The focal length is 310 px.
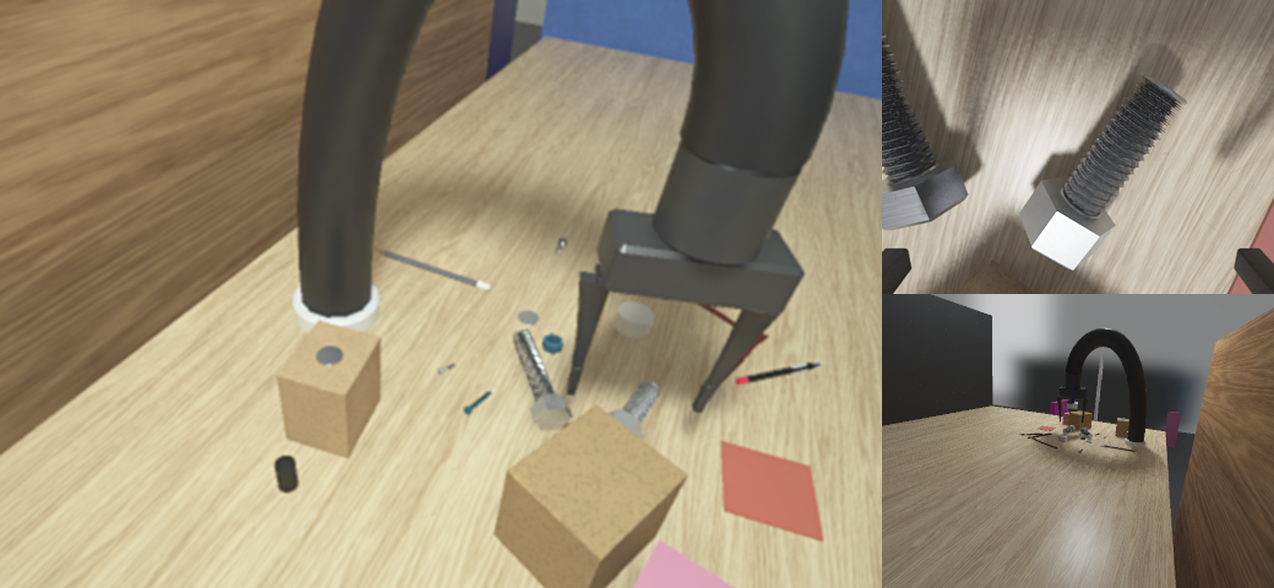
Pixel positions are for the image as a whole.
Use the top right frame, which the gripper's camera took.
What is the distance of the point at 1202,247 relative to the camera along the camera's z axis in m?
0.147

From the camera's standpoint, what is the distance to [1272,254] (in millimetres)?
145

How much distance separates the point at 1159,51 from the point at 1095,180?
57 mm

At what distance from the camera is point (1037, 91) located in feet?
0.413

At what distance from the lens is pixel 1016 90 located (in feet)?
0.413

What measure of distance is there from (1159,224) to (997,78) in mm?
97

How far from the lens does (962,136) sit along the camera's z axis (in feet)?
0.435

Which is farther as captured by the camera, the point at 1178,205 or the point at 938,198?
the point at 1178,205

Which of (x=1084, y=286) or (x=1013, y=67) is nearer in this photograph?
(x=1013, y=67)

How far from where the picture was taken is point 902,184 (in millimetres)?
112

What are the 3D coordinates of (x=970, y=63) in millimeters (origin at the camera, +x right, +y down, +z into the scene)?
(-43, -34, 123)

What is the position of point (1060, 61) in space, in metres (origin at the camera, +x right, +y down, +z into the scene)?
(-0.007, -0.034, 0.122)

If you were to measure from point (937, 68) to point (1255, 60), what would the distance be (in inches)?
4.97

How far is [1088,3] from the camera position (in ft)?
0.379

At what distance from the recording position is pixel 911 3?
4.60 inches

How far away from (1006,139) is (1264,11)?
0.370 feet

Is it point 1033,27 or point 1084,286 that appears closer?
point 1033,27
